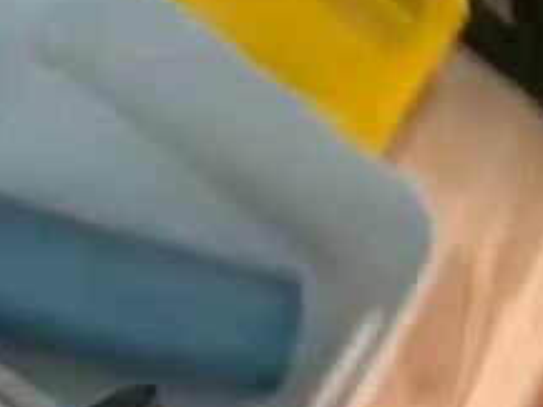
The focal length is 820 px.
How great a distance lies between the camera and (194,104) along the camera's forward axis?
31.9 cm

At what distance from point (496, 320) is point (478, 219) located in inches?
2.09

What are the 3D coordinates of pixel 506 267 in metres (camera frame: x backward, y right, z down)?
(-0.403, 0.118, 0.032)

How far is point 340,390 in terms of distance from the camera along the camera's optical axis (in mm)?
327

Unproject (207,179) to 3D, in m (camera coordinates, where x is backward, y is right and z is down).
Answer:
(-0.341, -0.025, -0.009)

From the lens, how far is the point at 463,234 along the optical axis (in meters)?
0.40

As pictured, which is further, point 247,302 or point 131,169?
point 131,169

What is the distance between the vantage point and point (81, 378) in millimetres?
284

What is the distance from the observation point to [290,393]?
0.33m

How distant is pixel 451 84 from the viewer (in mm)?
441

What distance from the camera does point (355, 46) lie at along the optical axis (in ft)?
1.35

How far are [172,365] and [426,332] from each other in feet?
0.46

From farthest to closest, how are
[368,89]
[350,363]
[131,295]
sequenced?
1. [368,89]
2. [350,363]
3. [131,295]

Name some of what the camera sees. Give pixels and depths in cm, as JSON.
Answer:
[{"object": "grey-blue paint bottle", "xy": [91, 295], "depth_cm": 27.8}]

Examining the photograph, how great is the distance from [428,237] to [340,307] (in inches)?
2.26

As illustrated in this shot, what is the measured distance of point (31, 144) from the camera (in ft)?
1.10

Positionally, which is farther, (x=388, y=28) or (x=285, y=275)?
(x=388, y=28)

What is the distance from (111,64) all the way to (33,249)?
0.279ft
